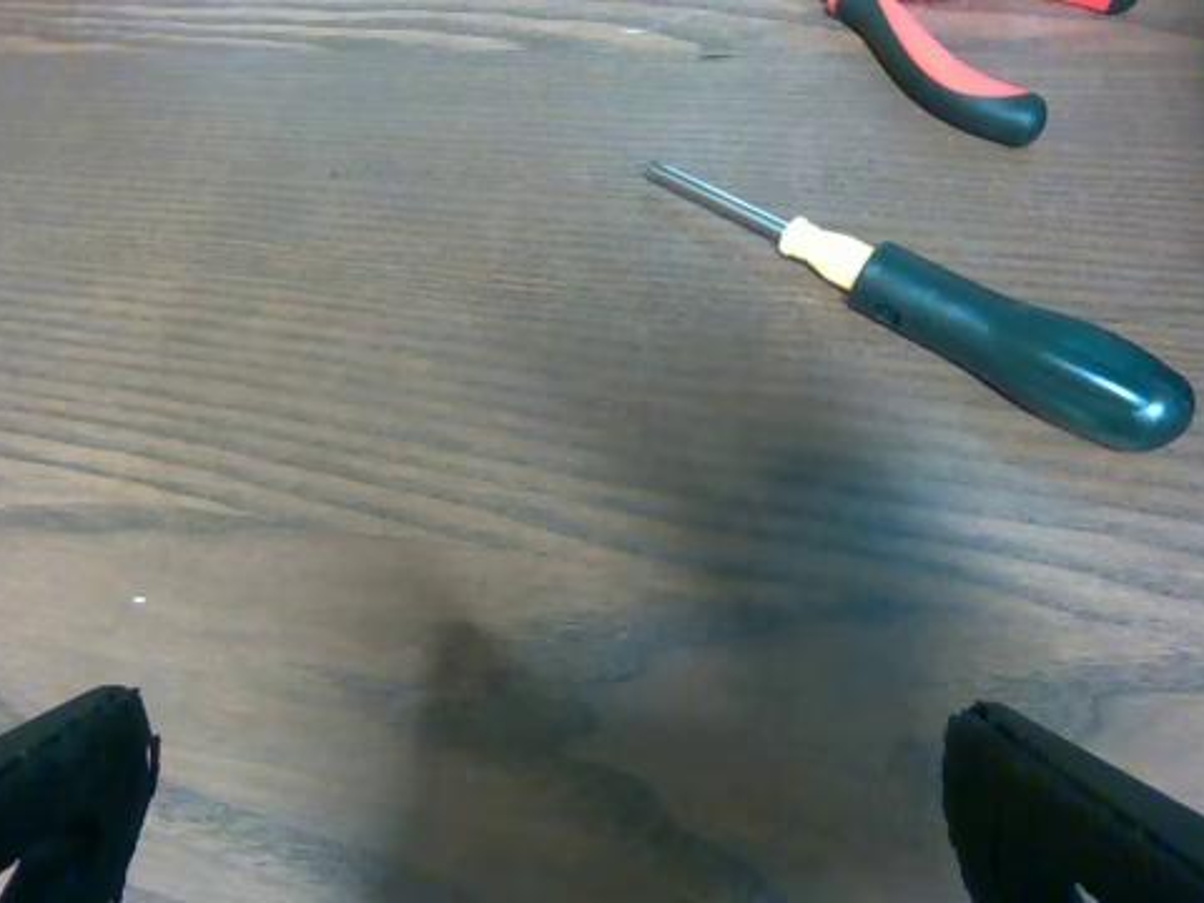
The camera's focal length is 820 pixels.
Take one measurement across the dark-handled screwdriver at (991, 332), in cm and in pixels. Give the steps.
Actual size ~ 15.1 cm
Edges: (651, 162), (1182, 428)
Apparent size = sqrt((1182 - 651)**2 + (428 - 162)**2) = 594 px
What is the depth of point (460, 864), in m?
0.164
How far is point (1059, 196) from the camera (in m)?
0.220
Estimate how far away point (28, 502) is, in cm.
21.9
